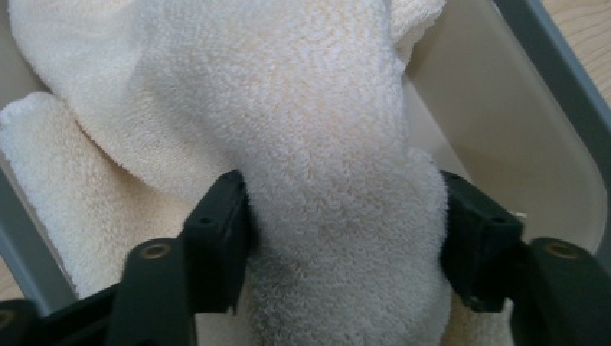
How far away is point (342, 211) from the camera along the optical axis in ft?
0.25

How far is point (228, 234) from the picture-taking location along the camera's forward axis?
0.230ft

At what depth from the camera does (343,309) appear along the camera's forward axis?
0.248ft

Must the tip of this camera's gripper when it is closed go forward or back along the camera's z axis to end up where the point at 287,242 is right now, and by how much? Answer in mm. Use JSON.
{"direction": "back", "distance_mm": 34}

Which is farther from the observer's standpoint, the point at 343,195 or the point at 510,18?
the point at 510,18

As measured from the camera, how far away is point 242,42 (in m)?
0.09

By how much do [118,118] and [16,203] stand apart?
46 mm

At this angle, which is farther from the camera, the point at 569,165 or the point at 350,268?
the point at 569,165

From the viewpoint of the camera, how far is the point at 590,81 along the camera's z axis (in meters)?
0.11

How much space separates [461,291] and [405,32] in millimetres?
104

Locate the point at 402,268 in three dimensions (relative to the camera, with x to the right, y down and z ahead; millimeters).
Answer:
(24, 24, 77)

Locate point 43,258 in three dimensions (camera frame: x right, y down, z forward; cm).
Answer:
(-8.3, 2.7, 9.9)

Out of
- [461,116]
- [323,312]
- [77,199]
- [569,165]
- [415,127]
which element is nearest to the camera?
[323,312]

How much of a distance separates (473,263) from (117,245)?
4.18 inches

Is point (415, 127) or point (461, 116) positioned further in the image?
point (415, 127)

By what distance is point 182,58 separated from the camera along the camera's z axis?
0.300 ft

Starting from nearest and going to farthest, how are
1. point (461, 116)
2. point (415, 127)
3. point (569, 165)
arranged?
point (569, 165), point (461, 116), point (415, 127)

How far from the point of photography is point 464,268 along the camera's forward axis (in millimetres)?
75

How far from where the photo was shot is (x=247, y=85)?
0.277ft

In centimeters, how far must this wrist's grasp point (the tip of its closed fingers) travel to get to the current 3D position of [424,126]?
11.2

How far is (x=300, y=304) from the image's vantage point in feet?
0.25

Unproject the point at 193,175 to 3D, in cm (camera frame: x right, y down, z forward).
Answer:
(-3.5, 0.1, 9.8)

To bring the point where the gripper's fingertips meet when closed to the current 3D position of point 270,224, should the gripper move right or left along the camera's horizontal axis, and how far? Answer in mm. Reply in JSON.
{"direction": "left", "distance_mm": 19}

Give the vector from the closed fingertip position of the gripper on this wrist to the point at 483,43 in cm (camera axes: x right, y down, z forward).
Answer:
(6.7, -6.3, 2.1)

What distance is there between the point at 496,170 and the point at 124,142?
176mm

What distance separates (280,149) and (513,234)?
0.187ft

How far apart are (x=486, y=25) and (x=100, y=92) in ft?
0.48
